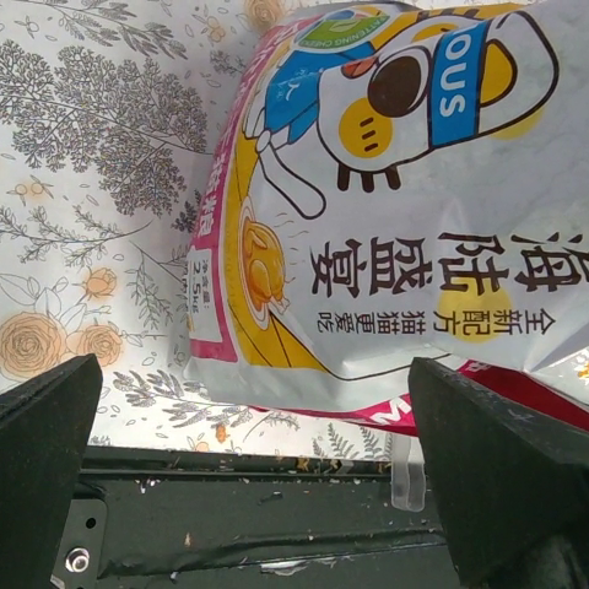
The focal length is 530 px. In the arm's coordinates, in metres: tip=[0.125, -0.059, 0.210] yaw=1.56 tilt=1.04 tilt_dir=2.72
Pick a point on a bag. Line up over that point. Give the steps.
Bag: pixel (486, 201)
Where the gripper would land: (68, 341)
Error right in the picture ≈ 0.088 m
Error up in the picture ≈ 0.055 m
Picture right, in the arm's axes = (cos(yaw), sin(yaw)) = (cos(1.56), sin(1.56)) = (0.011, 1.000)
Picture up, in the arm's axes = (-sin(yaw), cos(yaw)) = (-1.000, 0.011)
Move = error right × picture right + error up × picture up = 0.088 × (0.011, 1.000) + 0.055 × (-1.000, 0.011) = (-0.054, 0.089) m
New position = tip + move = (0.125, -0.059) + (-0.054, 0.089) = (0.071, 0.030) m
Length of the move = √((-0.054)² + 0.089²) = 0.104 m
Lined up to begin with (within 0.02 m)? 0.104 ≥ 0.02, so no
